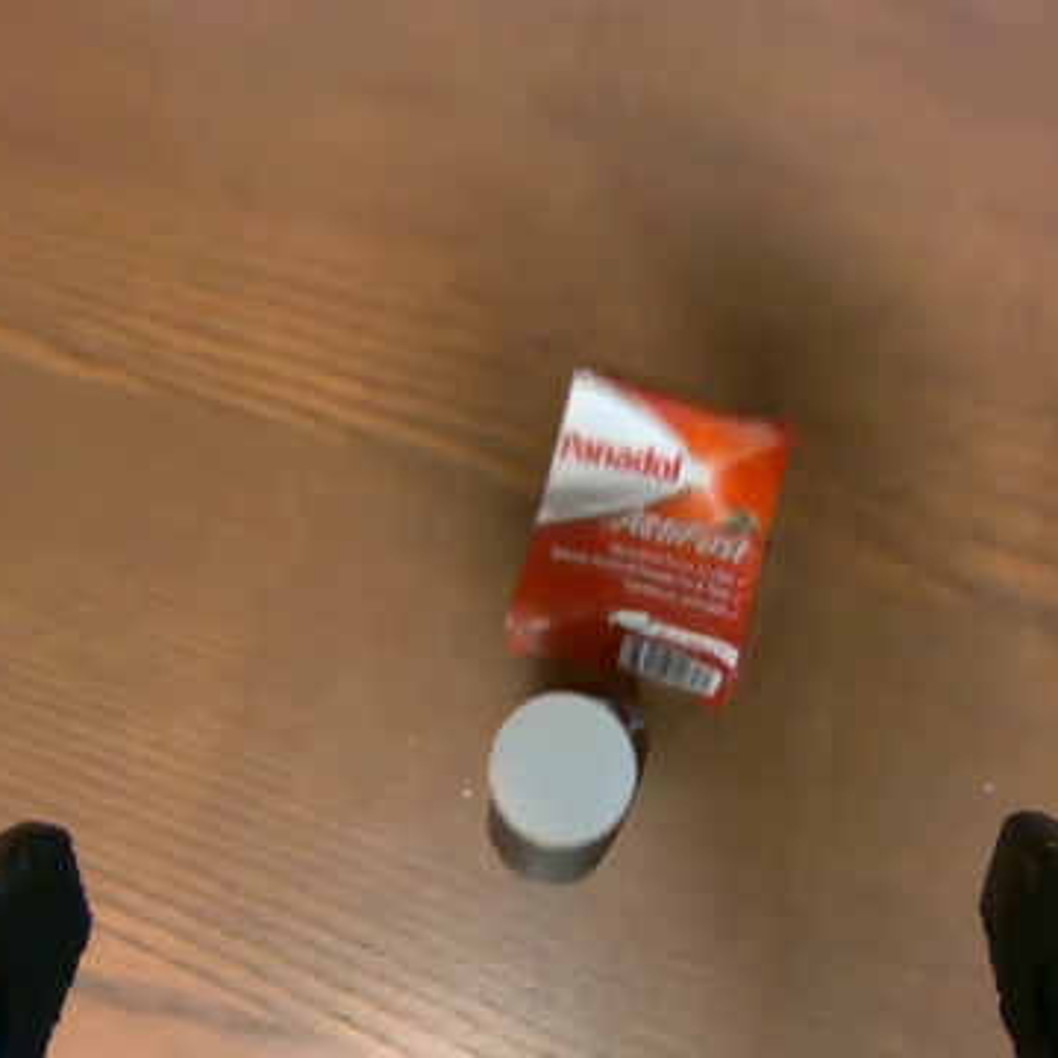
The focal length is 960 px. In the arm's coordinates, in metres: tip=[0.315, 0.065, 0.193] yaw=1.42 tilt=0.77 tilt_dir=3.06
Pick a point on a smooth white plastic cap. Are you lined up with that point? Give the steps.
Smooth white plastic cap: pixel (565, 768)
Spot straight below the gripper: (538, 857)
Gap right in the image ≈ 0.006 m
Gap up in the image ≈ 0.017 m
Image right, in the arm's axes = (cos(yaw), sin(yaw)) = (cos(1.42), sin(1.42)) = (0.150, 0.989)
Image up, in the arm's axes = (-sin(yaw), cos(yaw)) = (-0.989, 0.150)
Move = gap right * image right + gap up * image up = 0.006 * (0.150, 0.989) + 0.017 * (-0.989, 0.150) = (-0.016, 0.008) m
Target = tip + move = (0.315, 0.065) + (-0.016, 0.008) = (0.299, 0.073) m
Distance to move = sqrt((-0.016)^2 + 0.008^2) = 0.018 m
Lined up (within 0.02 m)? 0.018 < 0.02, so yes
